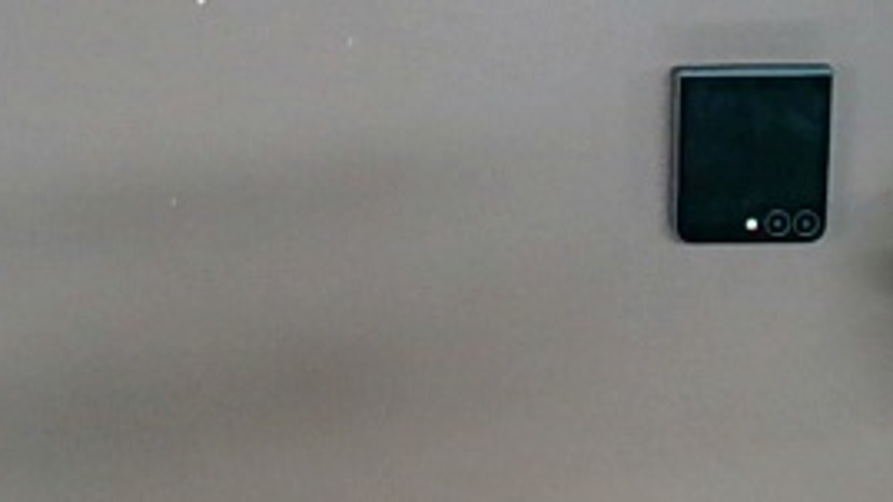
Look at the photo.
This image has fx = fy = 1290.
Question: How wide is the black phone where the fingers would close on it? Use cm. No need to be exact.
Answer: 7 centimeters

